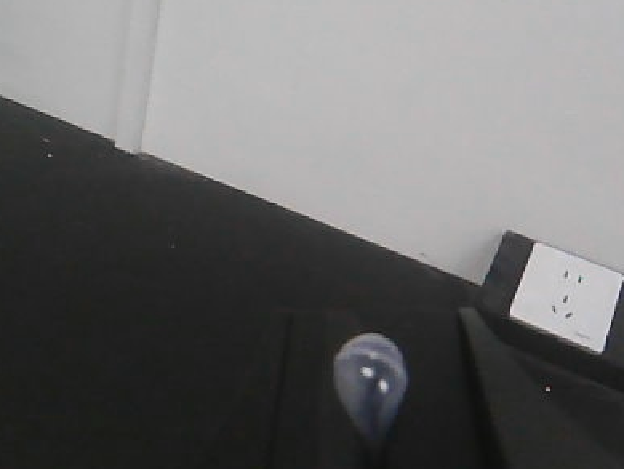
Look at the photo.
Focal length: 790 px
(1) Say whether the spot at 557,319 is located less than 40 centimeters from the camera that shot this.
Solution: No
(2) Estimate how far from the lens the spot at 567,26 is.
Solution: 68.7 centimeters
(3) Now determine: the spot at 252,239 or the spot at 360,372, which is farther from the camera?
Solution: The spot at 252,239
(4) Now find how far the spot at 557,319 is from the spot at 124,200.
Solution: 43.9 centimeters
(5) Which one is farther, camera-wise: the spot at 205,351 or the spot at 487,348?
Solution: The spot at 205,351
(6) The spot at 567,26 is how far from the spot at 252,239?
Solution: 36.8 centimeters
(7) How far back from the lens is the spot at 124,200?
Solution: 81.3 centimeters
(8) Using depth, how far is the spot at 205,351 from the spot at 487,348?
Solution: 53.7 centimeters
